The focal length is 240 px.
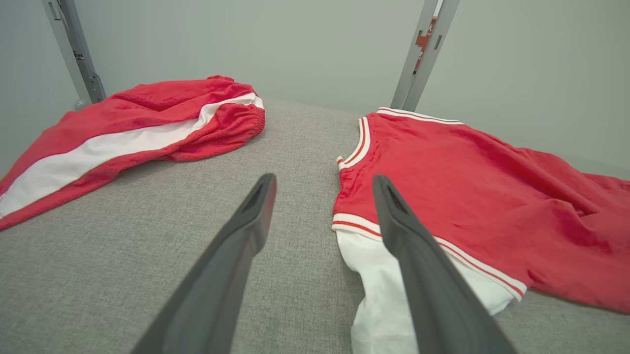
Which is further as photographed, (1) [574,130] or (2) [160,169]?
(1) [574,130]

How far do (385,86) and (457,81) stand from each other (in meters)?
0.199

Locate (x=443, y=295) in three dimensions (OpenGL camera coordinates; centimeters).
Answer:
(3.2, -3.1, -5.8)

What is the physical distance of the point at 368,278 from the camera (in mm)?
151

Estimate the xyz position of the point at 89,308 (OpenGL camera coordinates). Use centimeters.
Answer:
(-14.5, -9.0, -14.6)

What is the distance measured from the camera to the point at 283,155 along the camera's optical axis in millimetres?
288

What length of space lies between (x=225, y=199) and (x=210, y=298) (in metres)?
0.175

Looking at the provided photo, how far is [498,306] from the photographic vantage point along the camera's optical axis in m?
0.170

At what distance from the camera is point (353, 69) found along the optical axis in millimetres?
683

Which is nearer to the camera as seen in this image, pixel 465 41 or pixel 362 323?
pixel 362 323

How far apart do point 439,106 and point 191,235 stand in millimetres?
745

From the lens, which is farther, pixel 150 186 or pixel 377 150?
pixel 377 150

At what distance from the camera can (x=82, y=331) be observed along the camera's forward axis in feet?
0.451

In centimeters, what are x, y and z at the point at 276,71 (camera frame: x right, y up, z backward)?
(-11.0, 29.1, -70.8)

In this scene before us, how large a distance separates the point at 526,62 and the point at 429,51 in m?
0.260

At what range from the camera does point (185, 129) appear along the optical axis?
272 millimetres

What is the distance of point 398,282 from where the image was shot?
15.4 cm

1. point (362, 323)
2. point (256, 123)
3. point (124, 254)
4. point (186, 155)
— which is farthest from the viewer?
point (256, 123)

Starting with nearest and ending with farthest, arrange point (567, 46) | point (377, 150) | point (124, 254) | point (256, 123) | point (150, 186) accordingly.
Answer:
point (124, 254)
point (150, 186)
point (256, 123)
point (377, 150)
point (567, 46)

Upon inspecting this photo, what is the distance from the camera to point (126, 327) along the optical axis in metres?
0.143

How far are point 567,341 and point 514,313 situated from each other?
0.043m

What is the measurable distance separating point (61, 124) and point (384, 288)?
13.26 inches

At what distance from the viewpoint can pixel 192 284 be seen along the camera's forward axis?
0.198ft
